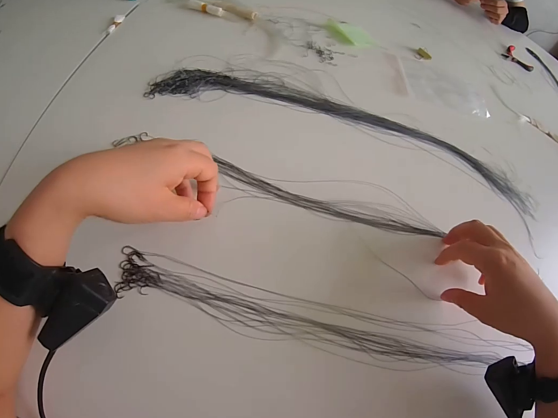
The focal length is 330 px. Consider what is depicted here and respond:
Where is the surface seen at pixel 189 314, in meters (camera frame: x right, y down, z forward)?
(-0.073, 0.086, 0.252)

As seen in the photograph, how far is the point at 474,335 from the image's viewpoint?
0.277 metres

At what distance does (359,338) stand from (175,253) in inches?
6.95

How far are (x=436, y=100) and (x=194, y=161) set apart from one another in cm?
35.4

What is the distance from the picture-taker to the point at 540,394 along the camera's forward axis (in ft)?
0.625

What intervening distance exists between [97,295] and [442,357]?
0.300m

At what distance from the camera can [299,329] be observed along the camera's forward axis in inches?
10.24

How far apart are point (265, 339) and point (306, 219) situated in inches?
4.51

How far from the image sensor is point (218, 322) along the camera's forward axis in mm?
253

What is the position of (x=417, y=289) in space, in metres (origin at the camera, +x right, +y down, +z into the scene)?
(0.135, 0.075, 0.290)

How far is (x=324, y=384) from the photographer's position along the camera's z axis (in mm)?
244

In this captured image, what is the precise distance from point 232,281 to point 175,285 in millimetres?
49

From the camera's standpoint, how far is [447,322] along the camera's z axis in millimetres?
279

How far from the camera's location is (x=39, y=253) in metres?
0.161

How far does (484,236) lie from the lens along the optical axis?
254 mm

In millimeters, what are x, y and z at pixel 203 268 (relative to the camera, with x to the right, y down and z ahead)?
(-64, 50, 271)

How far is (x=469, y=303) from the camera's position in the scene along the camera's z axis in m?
0.254

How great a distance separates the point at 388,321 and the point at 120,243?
252 mm
